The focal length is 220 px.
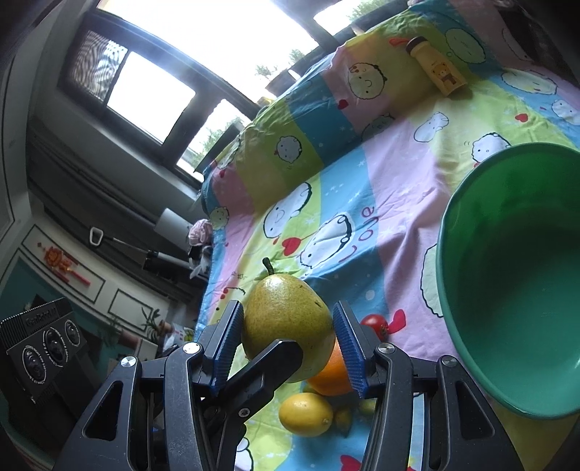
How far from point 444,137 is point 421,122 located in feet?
0.327

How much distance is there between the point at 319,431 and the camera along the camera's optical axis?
16.1cm

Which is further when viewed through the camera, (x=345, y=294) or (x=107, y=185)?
(x=107, y=185)

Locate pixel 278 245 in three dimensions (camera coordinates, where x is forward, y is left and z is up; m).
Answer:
(0.445, 0.020, 0.006)

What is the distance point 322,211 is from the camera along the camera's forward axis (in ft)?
1.392

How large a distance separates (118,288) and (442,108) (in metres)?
2.870

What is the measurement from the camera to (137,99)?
3.158ft

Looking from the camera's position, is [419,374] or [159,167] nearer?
[419,374]

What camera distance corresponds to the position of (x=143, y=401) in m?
0.052

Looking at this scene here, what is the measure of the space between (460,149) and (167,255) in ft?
5.156

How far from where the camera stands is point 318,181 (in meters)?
0.490

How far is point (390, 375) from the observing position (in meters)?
0.061

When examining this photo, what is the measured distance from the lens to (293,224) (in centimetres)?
45.3

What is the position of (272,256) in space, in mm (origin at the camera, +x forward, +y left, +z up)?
(435, 31, -16)

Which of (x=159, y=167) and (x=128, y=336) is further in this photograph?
(x=128, y=336)

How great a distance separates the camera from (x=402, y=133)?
0.335 m

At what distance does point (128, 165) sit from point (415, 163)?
156.0 centimetres

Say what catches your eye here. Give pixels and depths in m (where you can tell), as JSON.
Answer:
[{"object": "pear", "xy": [286, 322], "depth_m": 0.108}, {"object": "sheet", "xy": [381, 203], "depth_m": 0.305}, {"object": "red tomato", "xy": [375, 324]}, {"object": "green bowl", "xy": [508, 275]}]
